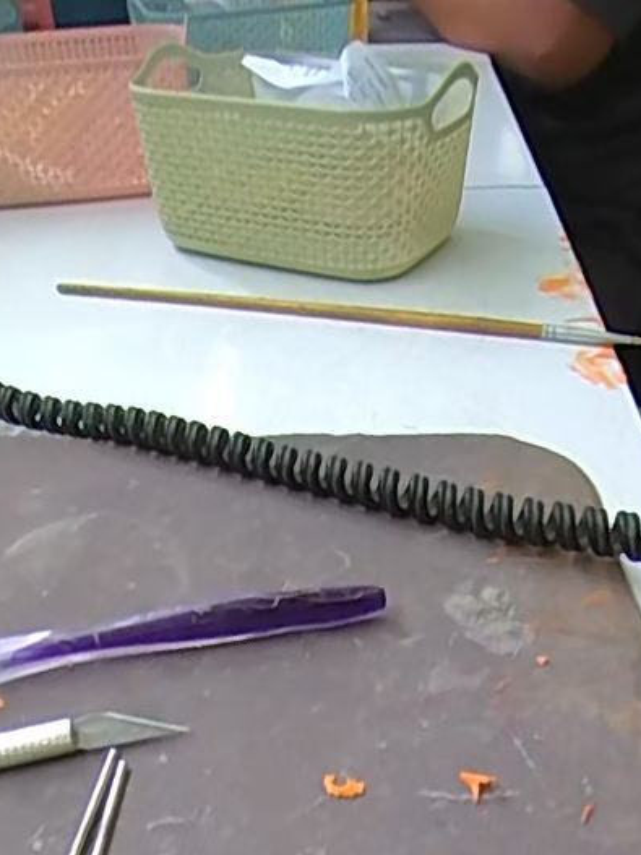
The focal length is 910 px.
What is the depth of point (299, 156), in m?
0.443
